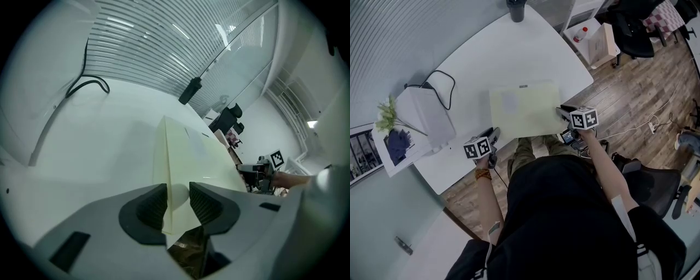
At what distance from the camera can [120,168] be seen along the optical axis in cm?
13.6

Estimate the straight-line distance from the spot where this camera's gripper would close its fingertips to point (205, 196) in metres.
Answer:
0.041

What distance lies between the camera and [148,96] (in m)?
0.366

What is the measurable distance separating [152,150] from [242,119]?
370.2 centimetres

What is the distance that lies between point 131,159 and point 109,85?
1.097ft

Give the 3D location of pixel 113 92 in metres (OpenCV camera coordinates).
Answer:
(-0.235, -0.186, 0.243)

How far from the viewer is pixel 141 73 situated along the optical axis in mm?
358

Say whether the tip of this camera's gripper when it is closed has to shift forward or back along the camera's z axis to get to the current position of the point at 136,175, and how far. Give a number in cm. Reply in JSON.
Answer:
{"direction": "forward", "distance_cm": 3.8}

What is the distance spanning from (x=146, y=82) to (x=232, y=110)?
142.3 centimetres

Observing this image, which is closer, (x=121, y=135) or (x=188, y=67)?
(x=121, y=135)

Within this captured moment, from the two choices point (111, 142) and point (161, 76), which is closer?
point (111, 142)

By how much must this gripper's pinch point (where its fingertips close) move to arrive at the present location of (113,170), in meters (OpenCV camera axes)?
(-0.123, 0.002, 0.017)

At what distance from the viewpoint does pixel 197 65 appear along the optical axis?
47.1 cm

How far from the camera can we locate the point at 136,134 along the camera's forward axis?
20.4 cm

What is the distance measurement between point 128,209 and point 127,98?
13.58 inches

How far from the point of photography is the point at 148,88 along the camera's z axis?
0.433 meters

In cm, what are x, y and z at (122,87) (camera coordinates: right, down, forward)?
(-23.7, -24.1, 29.3)

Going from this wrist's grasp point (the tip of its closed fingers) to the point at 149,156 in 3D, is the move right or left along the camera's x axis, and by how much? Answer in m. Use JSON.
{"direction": "left", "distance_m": 0.070}

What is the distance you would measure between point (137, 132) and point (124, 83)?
1.053 ft

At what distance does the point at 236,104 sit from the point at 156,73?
1383mm

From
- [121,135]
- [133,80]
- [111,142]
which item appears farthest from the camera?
[133,80]

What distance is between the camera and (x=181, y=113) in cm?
46.1

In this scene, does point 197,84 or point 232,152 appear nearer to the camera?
point 197,84

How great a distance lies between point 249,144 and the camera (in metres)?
2.619

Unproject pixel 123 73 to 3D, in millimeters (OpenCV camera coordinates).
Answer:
(-265, -341, 305)

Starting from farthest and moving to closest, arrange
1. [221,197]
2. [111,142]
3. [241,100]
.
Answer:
[241,100]
[111,142]
[221,197]

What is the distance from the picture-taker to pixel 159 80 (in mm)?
449
